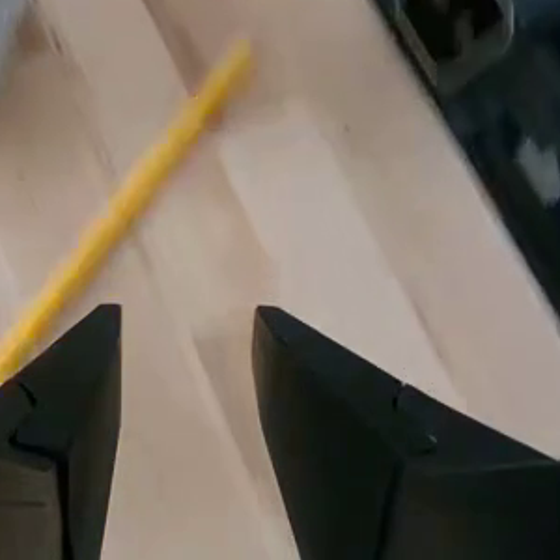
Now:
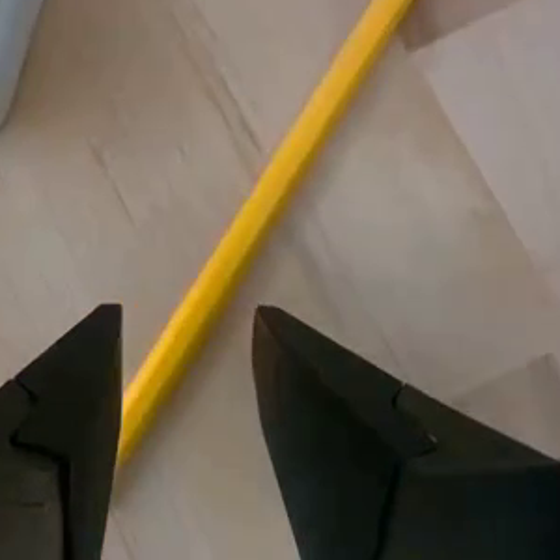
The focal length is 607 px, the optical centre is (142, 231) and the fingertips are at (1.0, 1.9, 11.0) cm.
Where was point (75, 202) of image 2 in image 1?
[4, 200]
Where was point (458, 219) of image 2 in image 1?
[231, 246]
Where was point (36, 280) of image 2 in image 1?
out of view
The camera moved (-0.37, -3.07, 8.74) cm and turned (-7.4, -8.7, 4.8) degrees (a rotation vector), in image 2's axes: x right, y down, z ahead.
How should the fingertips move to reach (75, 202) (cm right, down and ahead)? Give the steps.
In image 1: (4, 200)
Lens distortion: small
Corrected for the turn = (4, 200) rotated by (7.4, 8.7, -4.8) degrees = (92, 130)
Disparity in y = 130 − 202 = -72 px
Pixels from centre = 130 − 231 = -101 px
Depth = (focal length × move down − pixels from centre × move ahead) / disparity = (607 × (-3.07) − (-101) × 8.74) / (-72) = (-1863.49 − (-882.74)) / (-72) = -980.75 / (-72) = 13.6 cm
Right of the camera = (x − centre x) × depth / focal length = (75 − 142) × 13.6 / 607 = -1.5 cm
Down from the camera = (y − centre y) × depth / focal length = (202 − 231) × 13.6 / 607 = -0.6 cm
Offset = (right, down, depth) − fingertips = (-1.5, -0.6, 13.6) − (1.0, 1.9, 11.0) = (-2.5, -2.5, 2.6) cm
Between the fingers? no
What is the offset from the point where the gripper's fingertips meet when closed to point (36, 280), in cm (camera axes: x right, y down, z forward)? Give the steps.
In image 1: out of view, so can't triangulate
Depth by eye ≈ 13.7 cm
Right of the camera = (x − centre x) × depth / focal length = (36 − 142) × 13.7 / 607 = -2.4 cm
Down from the camera = (y − centre y) × depth / focal length = (280 − 231) × 13.7 / 607 = 1.1 cm
Offset = (right, down, depth) − fingertips = (-2.4, 1.1, 13.7) − (1.0, 1.9, 11.0) = (-3.4, -0.8, 2.7) cm
Between the fingers? no
